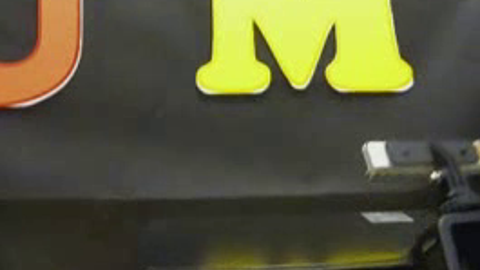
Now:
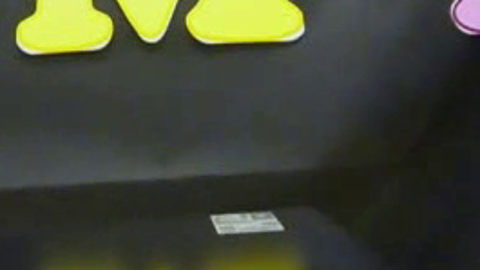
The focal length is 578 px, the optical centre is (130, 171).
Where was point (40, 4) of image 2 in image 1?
[215, 54]
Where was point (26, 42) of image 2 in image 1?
[204, 84]
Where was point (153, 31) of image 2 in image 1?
[300, 80]
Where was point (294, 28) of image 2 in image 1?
[405, 81]
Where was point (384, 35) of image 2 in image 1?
[474, 87]
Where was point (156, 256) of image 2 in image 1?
[338, 235]
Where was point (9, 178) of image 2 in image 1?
[191, 189]
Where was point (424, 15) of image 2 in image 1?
out of view
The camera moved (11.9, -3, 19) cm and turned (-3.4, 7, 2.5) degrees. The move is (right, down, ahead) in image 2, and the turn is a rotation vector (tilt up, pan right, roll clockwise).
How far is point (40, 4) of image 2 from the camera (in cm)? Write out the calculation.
Match in image 1: (215, 54)
Lens distortion: too large to triangulate
Depth ≈ 62.9 cm
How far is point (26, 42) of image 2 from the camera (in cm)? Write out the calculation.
Match in image 1: (204, 84)
Lens distortion: too large to triangulate
Depth ≈ 63.0 cm
